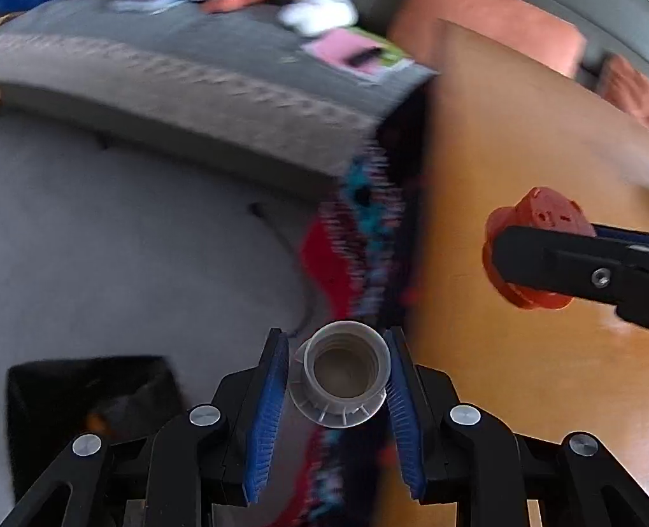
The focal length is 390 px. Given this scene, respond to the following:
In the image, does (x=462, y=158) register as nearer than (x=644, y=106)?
Yes

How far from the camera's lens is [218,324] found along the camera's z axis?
2.893ft

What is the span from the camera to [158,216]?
1.015 meters

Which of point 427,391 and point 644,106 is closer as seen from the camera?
point 427,391

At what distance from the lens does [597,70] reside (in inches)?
37.30

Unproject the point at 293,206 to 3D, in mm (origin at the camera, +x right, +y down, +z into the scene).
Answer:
(-88, -164, 1129)

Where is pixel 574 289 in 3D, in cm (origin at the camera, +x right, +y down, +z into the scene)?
(6.0, 0.7, 8.1)

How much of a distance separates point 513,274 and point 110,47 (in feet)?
3.302

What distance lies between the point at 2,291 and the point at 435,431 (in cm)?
112.3

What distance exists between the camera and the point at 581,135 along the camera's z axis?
0.383 metres

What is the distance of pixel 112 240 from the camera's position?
3.095 ft

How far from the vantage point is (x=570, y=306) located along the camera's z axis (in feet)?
0.717

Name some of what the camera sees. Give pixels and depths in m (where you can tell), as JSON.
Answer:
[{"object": "red lid", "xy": [542, 216]}, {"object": "wooden table", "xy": [514, 155], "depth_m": 0.308}, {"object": "small grey plastic cap", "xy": [340, 382], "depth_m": 0.108}, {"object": "black bin", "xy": [81, 416], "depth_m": 0.632}, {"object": "grey sofa", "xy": [221, 60], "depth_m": 0.769}, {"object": "colourful rug", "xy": [355, 257], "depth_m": 0.718}]

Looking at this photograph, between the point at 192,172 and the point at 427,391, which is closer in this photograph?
the point at 427,391

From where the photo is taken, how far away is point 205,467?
65mm

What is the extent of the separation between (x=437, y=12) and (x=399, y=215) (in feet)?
2.317

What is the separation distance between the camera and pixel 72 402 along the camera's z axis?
0.602 m

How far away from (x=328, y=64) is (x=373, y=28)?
0.339m
